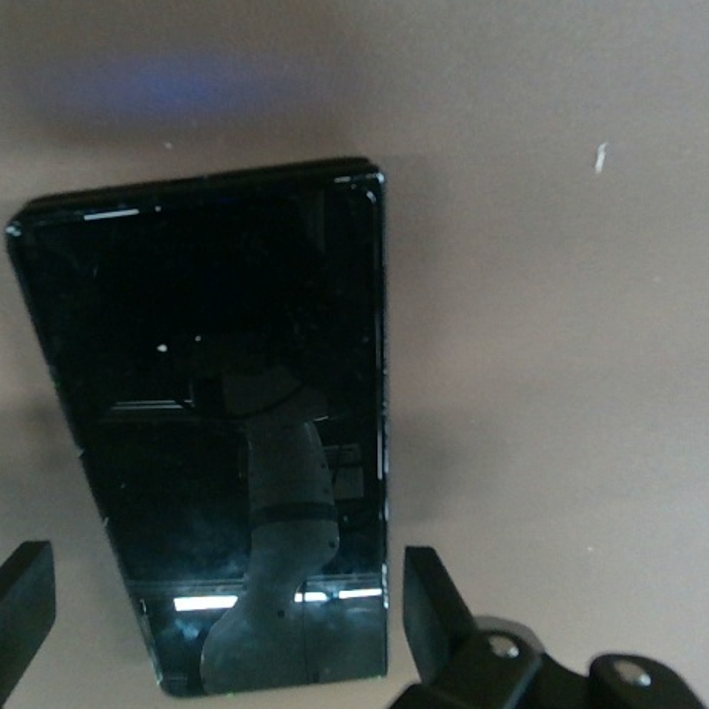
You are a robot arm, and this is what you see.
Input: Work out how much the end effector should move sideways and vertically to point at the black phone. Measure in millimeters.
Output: left 0 millimetres, up 43 millimetres
